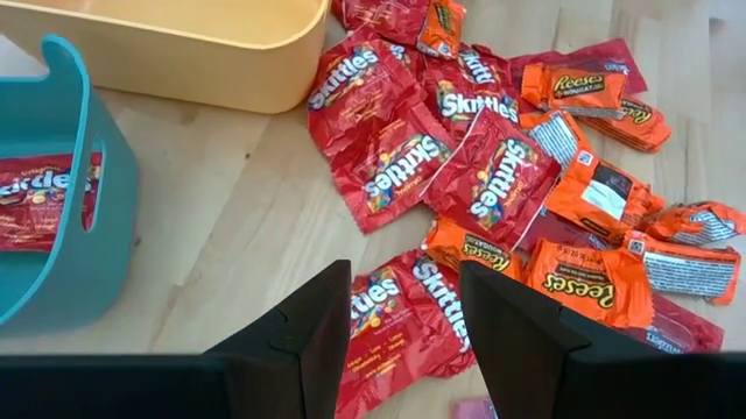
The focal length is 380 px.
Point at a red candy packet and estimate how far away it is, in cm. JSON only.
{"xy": [491, 187], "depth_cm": 23.9}
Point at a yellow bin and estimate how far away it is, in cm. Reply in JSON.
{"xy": [222, 52], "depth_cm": 19.5}
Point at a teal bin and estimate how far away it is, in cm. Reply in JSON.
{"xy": [61, 285], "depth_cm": 15.1}
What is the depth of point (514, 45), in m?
0.314
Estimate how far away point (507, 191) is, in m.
0.241
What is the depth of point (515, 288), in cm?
8.5
